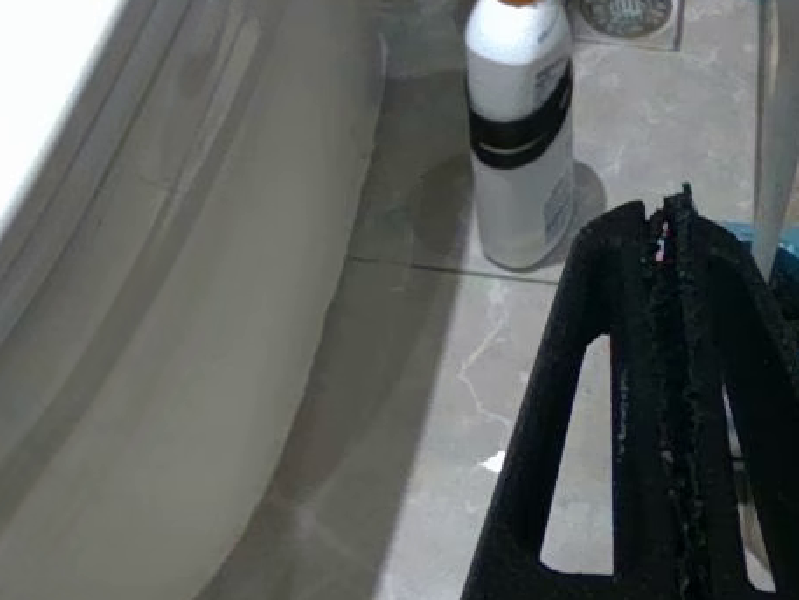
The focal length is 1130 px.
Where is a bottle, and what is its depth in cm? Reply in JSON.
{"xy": [520, 30], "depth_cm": 64.3}
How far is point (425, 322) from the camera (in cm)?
81.2
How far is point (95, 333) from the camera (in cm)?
41.2
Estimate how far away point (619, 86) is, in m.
0.926
